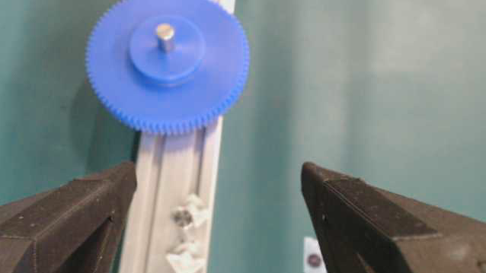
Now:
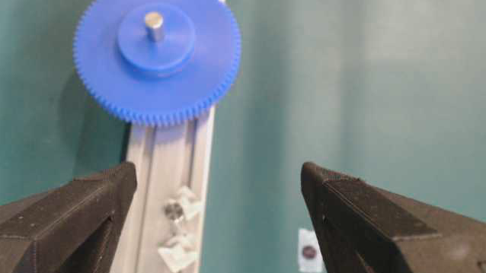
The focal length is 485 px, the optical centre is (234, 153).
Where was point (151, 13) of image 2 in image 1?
[163, 25]
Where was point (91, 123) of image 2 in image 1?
[101, 131]
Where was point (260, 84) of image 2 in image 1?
[267, 94]
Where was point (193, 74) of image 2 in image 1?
[203, 84]
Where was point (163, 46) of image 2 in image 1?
[173, 56]
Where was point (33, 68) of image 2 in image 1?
[45, 77]
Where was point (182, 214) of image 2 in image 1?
[191, 221]
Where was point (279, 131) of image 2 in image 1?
[286, 140]
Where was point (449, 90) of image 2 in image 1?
[452, 102]
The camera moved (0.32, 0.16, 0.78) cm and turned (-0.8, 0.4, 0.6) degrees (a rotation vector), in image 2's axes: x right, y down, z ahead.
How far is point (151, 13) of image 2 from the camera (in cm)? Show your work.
In image 1: (163, 25)
Lens distortion: small
With the camera's turn undone = (163, 25) rotated by (0.8, -0.4, -0.6) degrees = (158, 18)
Parallax in x = 158 - 151 = 7 px, too small to triangulate
Depth by eye ≈ 32.8 cm
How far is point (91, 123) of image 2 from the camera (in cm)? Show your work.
In image 1: (101, 131)
Lens distortion: small
With the camera's turn undone = (101, 131) rotated by (0.8, -0.4, -0.6) degrees = (97, 126)
Parallax in x = 97 - 91 = 6 px, too small to triangulate
Depth by eye ≈ 39.5 cm
